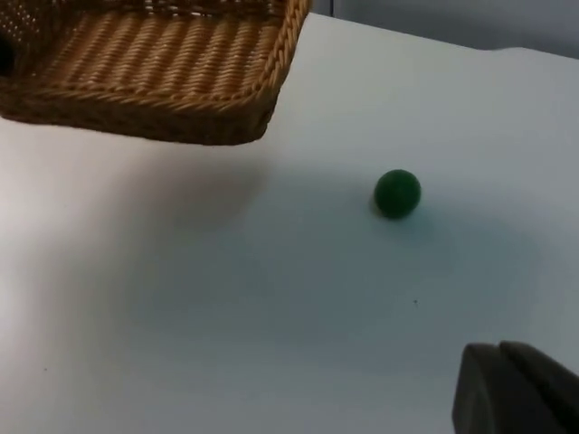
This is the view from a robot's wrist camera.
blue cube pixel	not in view
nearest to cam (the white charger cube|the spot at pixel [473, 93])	not in the image
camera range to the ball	491mm
